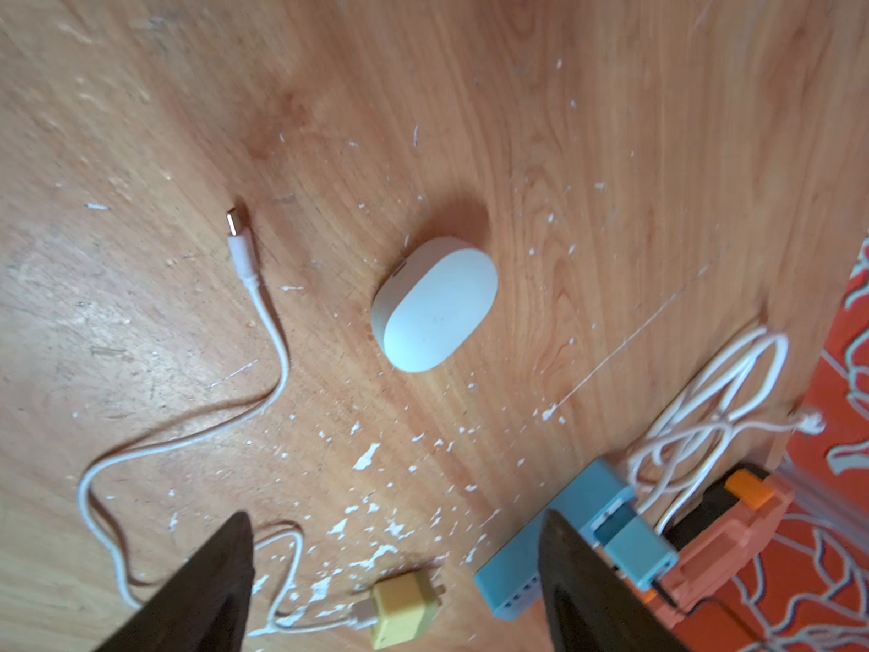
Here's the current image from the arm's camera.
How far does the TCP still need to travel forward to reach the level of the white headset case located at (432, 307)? 3.0in.
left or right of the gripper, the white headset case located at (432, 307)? Right.
